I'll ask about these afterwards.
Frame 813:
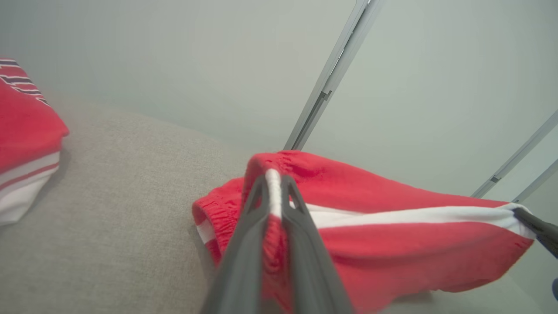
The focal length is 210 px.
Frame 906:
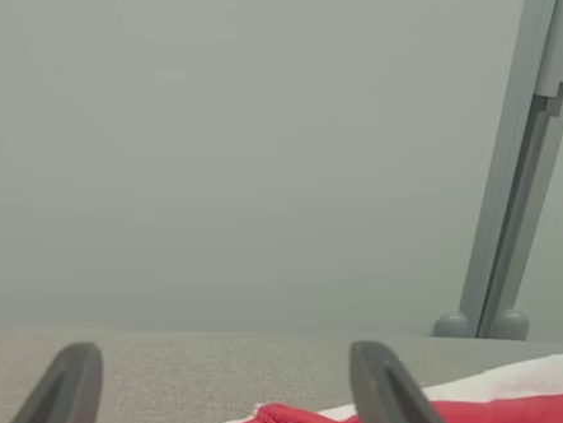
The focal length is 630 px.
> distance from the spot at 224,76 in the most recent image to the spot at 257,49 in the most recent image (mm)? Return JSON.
{"estimate_mm": 42}
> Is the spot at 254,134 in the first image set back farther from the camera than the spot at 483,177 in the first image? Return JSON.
{"estimate": false}
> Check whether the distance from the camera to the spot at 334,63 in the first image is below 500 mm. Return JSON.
{"estimate": false}
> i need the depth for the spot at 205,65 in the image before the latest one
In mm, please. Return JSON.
{"estimate_mm": 598}
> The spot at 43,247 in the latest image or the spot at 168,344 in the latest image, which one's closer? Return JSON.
{"estimate": "spot at 168,344 in the latest image"}
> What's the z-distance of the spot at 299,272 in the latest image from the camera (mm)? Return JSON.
{"estimate_mm": 722}
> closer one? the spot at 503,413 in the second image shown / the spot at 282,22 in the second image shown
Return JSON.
{"estimate": "spot at 503,413 in the second image shown"}
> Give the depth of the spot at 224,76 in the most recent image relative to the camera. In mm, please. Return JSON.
{"estimate_mm": 643}
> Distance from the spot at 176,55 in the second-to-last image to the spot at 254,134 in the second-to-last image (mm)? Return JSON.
{"estimate_mm": 322}
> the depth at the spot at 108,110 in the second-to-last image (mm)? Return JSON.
{"estimate_mm": 331}
